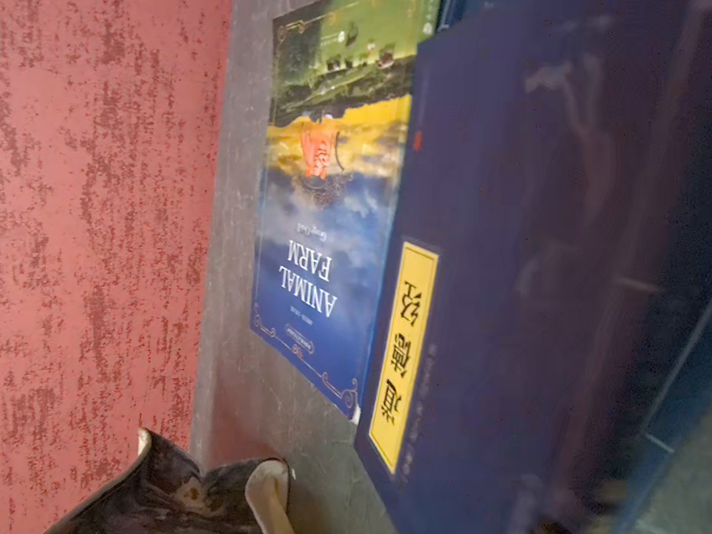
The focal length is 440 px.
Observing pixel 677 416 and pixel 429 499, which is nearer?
pixel 677 416

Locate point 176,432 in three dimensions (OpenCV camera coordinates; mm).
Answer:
(-269, 230, 617)

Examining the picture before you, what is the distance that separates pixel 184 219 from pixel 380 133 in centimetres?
37.5

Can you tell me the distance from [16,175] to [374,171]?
399mm

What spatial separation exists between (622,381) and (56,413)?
23.92 inches

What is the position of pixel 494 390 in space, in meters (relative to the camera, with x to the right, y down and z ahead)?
(0.046, 0.040, 0.155)

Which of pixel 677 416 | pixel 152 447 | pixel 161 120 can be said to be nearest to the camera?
pixel 677 416

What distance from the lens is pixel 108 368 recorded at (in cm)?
52.8

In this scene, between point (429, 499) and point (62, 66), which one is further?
point (62, 66)

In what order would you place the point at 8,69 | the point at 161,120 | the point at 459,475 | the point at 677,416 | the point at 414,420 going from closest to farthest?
the point at 677,416 < the point at 459,475 < the point at 414,420 < the point at 8,69 < the point at 161,120

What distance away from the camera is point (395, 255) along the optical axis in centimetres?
20.3

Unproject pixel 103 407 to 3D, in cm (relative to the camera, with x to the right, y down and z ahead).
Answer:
(-33.7, 17.4, 54.1)

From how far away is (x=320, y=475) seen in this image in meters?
0.304

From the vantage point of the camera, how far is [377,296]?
222 mm

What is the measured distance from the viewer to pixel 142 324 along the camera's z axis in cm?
53.5

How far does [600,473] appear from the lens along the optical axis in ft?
0.445

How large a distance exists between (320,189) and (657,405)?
189 mm

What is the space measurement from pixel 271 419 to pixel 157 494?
106 mm

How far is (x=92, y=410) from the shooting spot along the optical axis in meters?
0.534

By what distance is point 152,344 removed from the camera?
0.551 metres

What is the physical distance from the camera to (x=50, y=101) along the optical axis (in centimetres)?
41.2

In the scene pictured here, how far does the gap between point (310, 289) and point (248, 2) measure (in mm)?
292

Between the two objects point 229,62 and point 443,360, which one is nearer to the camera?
point 443,360
